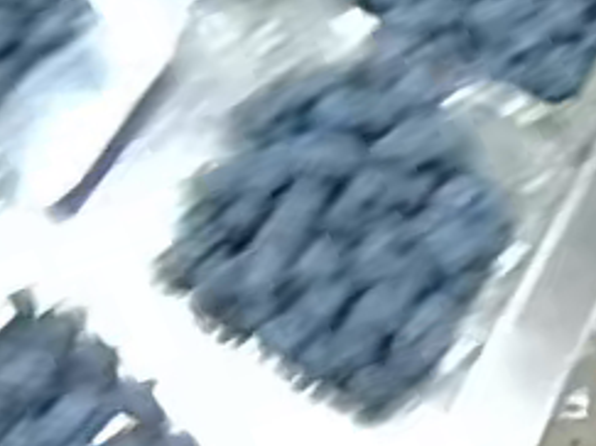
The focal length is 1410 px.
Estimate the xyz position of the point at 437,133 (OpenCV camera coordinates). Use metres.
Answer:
(0.047, -0.030, 0.473)

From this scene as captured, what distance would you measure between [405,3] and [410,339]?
120mm

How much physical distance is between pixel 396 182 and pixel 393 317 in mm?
45

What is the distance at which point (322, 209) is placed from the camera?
462mm

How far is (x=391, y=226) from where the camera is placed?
0.462 metres

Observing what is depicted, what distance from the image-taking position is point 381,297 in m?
0.455

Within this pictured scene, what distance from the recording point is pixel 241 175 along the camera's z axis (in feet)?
1.529

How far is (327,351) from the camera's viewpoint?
0.454m

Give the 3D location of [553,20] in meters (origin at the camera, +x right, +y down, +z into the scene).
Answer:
(0.091, -0.072, 0.494)

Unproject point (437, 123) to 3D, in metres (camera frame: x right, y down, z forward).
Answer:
(0.047, -0.034, 0.475)

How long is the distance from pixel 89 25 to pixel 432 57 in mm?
123

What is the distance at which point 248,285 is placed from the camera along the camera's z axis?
45.2cm

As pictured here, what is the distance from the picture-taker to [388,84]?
47.6cm

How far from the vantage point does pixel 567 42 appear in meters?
0.492

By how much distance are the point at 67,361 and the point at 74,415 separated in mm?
17

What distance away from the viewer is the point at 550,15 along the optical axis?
49.5 centimetres
